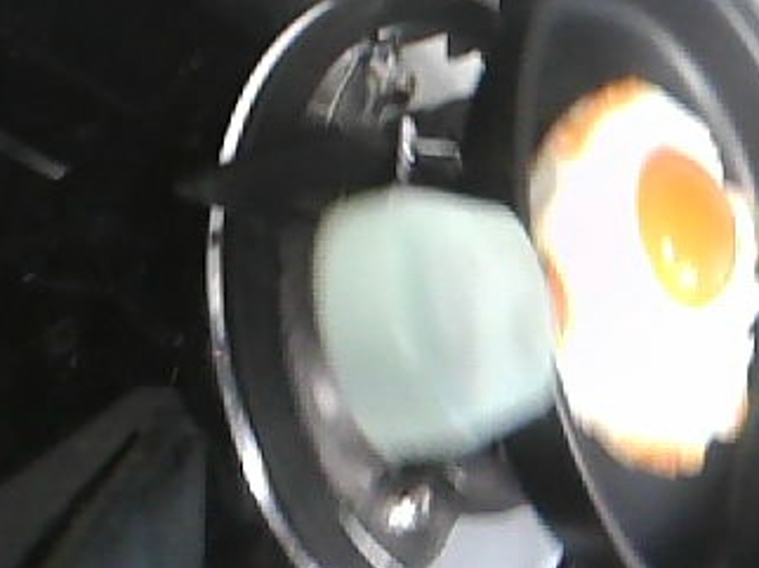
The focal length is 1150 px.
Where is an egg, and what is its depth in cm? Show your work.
Position in the image: (644, 236)
Edges: (618, 82), (686, 474)
Size in pixels = √((686 − 618)² + (474 − 82)²) = 398 px
True size ≈ 9.7 cm
Depth = focal length × true size / size in pixels = 1150 × 9.7 / 398 = 28.0 cm
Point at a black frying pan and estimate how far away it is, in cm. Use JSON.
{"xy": [611, 1], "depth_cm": 28.7}
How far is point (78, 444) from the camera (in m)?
0.097
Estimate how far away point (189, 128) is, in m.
0.262
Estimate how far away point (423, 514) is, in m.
0.281
